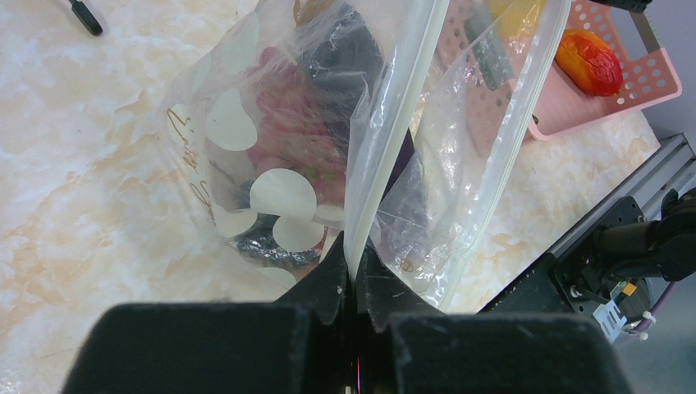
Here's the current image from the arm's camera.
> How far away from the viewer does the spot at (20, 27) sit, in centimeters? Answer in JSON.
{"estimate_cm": 25.6}
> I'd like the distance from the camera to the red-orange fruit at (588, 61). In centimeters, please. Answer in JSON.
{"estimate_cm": 46.0}
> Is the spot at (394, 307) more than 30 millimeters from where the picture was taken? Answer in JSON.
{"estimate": true}
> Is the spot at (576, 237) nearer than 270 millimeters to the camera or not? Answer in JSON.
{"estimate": false}
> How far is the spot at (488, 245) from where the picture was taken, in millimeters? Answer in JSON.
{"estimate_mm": 378}
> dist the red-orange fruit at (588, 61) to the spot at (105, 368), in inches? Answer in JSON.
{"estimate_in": 22.6}
